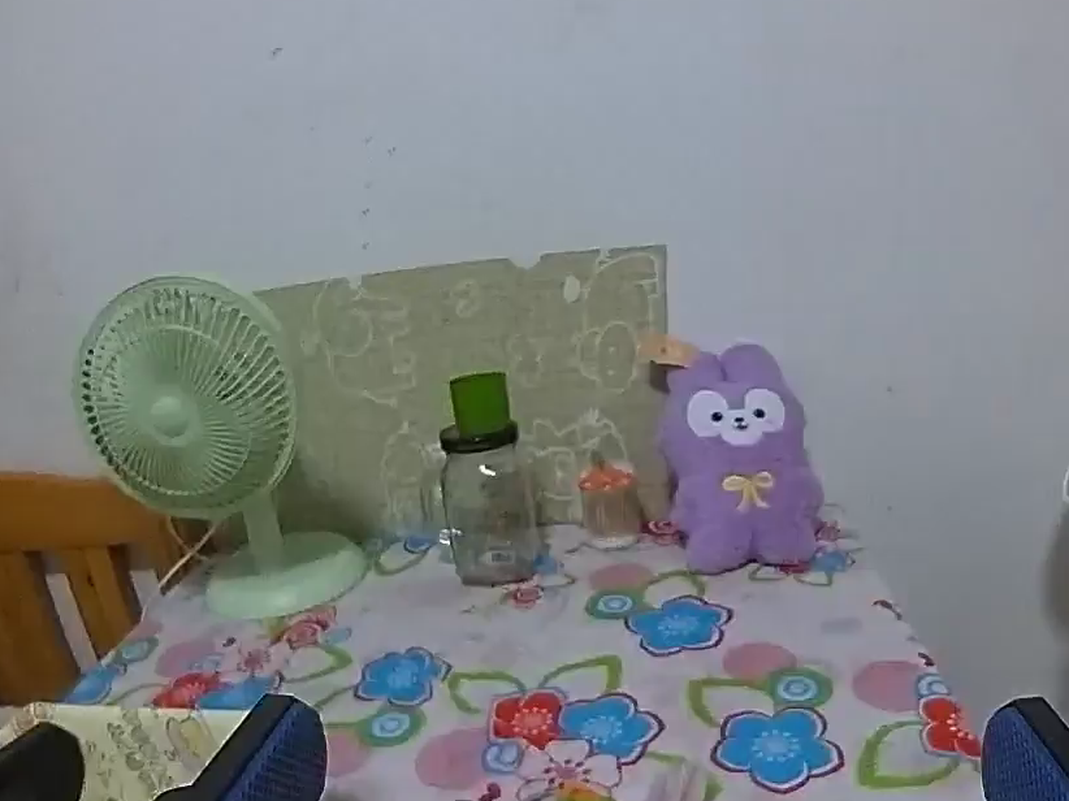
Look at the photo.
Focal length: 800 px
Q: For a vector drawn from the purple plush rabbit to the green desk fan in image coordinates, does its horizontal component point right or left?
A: Left
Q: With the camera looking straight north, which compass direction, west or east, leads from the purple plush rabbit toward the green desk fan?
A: West
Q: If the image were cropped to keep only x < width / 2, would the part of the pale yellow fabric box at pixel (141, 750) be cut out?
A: No
